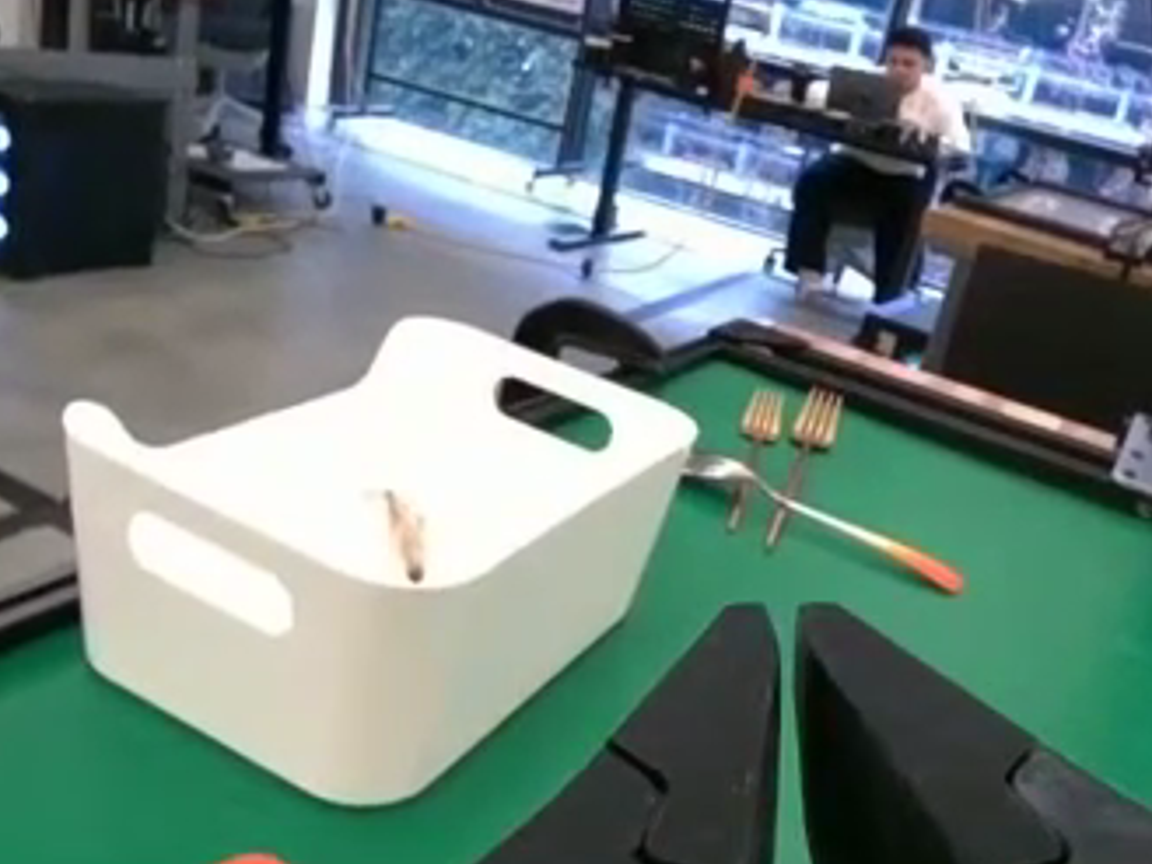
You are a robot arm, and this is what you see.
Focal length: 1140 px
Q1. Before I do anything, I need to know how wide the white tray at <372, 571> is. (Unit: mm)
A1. Roughly 191 millimeters

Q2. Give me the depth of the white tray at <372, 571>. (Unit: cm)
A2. Roughly 28.9 centimeters

